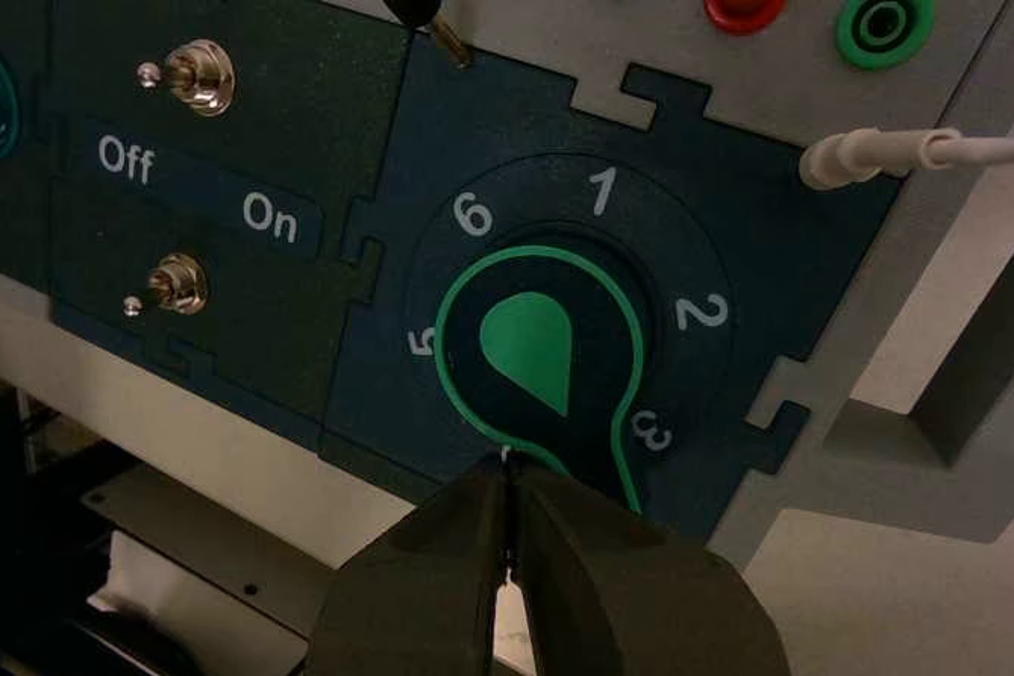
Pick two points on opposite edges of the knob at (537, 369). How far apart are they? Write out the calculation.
Physical size: about 4.1 cm
Edge pixels: (436, 365), (642, 375)
Apparent size = sqrt((642 - 436)^2 + (375 - 365)^2) = 206 px
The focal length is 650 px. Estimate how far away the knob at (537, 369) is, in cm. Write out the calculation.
Depth = focal length * physical size / apparent size = 650 * 4.1 / 206 = 12.9 cm
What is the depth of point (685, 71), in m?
0.121
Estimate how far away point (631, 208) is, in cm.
13.2
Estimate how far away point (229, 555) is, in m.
0.477
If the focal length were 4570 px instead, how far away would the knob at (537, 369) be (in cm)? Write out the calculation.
Depth = focal length * physical size / apparent size = 4570 * 4.1 / 206 = 91.0 cm
